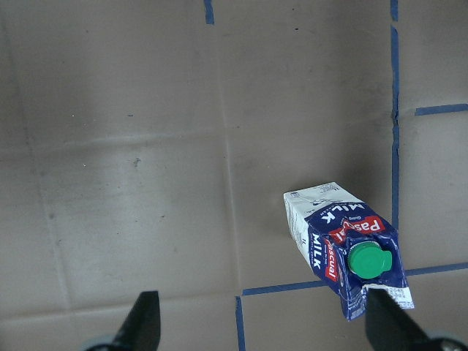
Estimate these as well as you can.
the milk carton at column 322, row 227 horizontal side vs hand ... Right.
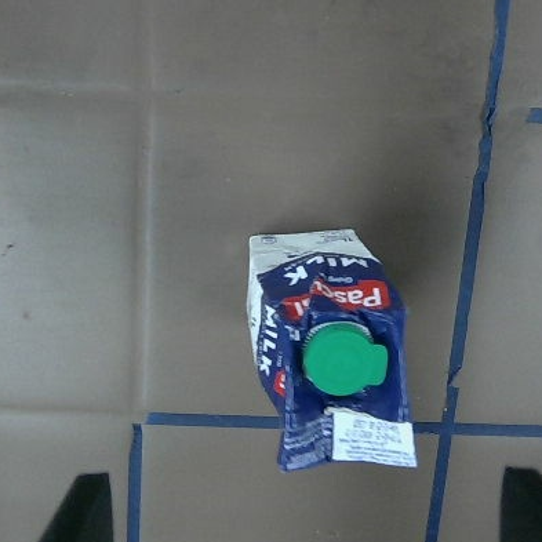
the milk horizontal side vs hand ... Right.
